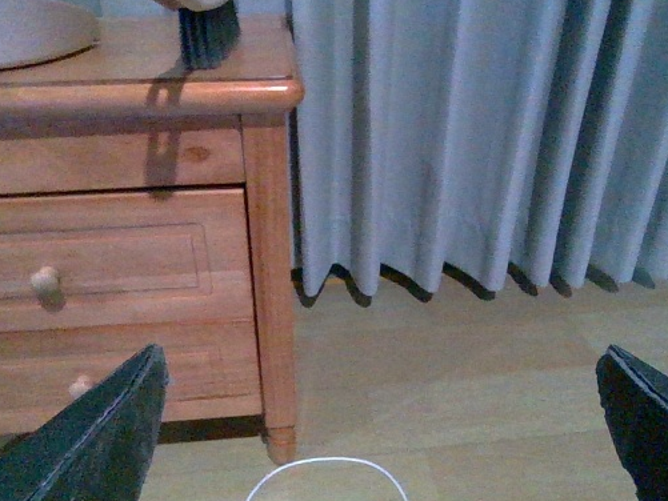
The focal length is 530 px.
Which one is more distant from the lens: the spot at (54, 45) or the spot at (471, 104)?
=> The spot at (471, 104)
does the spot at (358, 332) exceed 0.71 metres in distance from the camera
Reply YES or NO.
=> YES
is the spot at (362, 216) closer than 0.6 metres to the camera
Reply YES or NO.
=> NO
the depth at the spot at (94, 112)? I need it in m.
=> 0.408 metres
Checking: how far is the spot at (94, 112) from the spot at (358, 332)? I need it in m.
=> 0.659 metres
